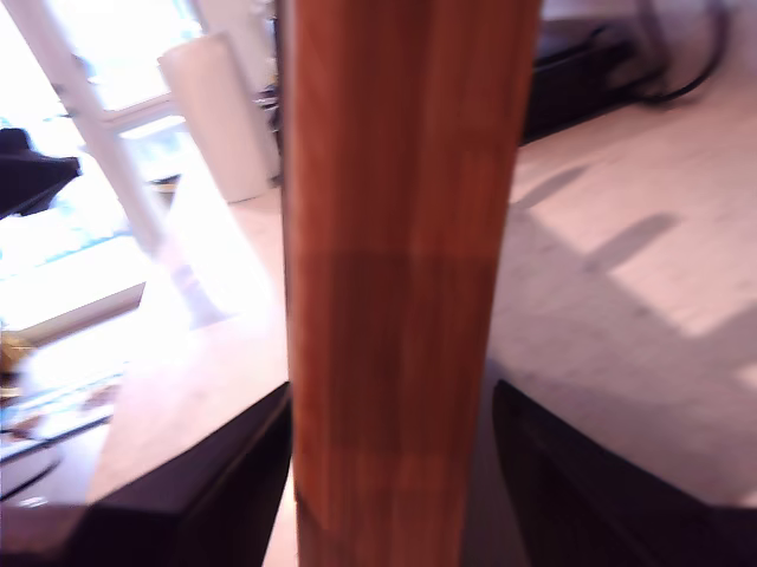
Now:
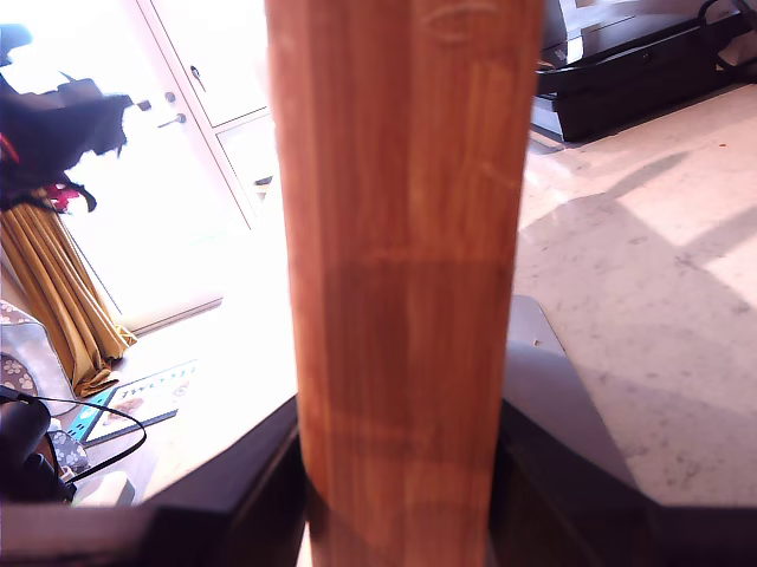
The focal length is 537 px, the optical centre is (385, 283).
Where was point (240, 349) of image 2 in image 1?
[176, 365]
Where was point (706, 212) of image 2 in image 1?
[605, 222]
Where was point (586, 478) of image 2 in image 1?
on the gripper
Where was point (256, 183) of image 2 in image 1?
[157, 182]
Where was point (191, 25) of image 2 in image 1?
[81, 14]
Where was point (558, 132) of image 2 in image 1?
hidden
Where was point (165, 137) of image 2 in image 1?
[54, 131]
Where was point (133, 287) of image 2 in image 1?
[23, 296]
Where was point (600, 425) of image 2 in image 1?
hidden
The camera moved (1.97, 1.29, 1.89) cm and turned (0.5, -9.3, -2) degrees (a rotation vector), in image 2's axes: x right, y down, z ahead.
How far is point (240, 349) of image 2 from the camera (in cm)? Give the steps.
Same point in image 1: (176, 365)
Lens distortion: small
With the camera's turn undone = (176, 365) rotated by (-0.5, 9.3, 2) degrees = (268, 360)
Disparity in x = 268 - 240 = 28 px
Pixels from centre = 268 - 385 = -117 px
Depth = (focal length · move right - pixels from centre · move ahead) / disparity = (537 · 1.97 - (-117) · 1.89) / 28 = (1057.89 - (-221.13)) / 28 = 1279.02 / 28 = 45.7 cm
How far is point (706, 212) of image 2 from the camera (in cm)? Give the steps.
Same point in image 1: (605, 222)
Lens distortion: small
With the camera's turn undone = (605, 222) rotated by (-0.5, 9.3, 2) degrees = (717, 232)
Disparity in y = 232 - 212 = 20 px
Pixels from centre = 232 - 283 = -51 px
Depth = (focal length · move down - pixels from centre · move ahead) / disparity = (537 · 1.29 - (-51) · 1.89) / 20 = (692.73 - (-96.39)) / 20 = 789.12 / 20 = 39.5 cm
